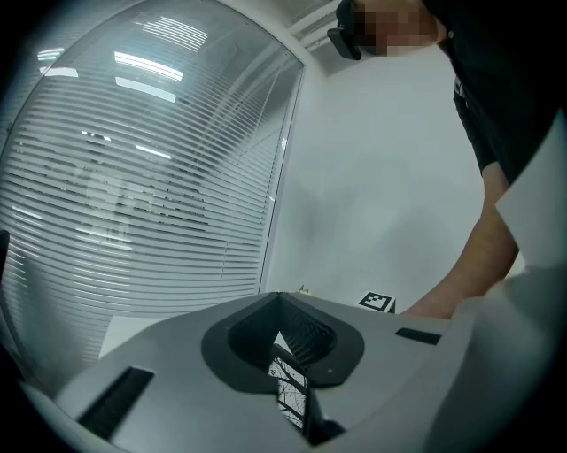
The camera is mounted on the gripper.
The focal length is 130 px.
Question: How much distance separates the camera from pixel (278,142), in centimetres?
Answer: Close to 59.4 centimetres.

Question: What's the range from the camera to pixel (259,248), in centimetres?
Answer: It's 56.2 centimetres away.

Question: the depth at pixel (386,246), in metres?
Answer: It's about 0.473 metres away.

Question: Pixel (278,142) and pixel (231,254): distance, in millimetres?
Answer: Close to 561 millimetres.

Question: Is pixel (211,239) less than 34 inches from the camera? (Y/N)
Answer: Y

